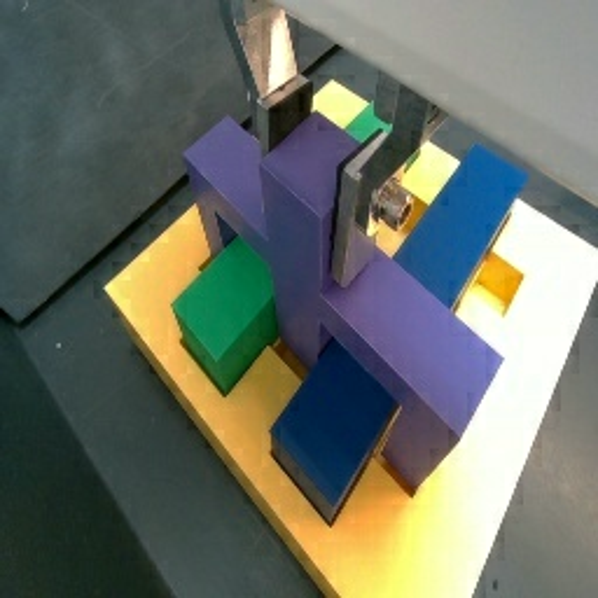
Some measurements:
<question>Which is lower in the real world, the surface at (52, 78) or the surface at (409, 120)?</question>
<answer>the surface at (52, 78)</answer>
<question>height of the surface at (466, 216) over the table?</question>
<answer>~0.081 meters</answer>
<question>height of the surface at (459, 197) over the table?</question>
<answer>~0.081 meters</answer>
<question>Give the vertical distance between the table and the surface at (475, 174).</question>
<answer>~0.081 meters</answer>
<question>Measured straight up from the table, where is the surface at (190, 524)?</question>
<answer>~0.000 meters</answer>
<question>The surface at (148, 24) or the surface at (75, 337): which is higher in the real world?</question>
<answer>the surface at (148, 24)</answer>
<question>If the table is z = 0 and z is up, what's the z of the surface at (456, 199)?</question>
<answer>~0.081 meters</answer>
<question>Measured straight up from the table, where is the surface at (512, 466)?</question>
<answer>~0.053 meters</answer>
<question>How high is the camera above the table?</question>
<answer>~0.237 meters</answer>
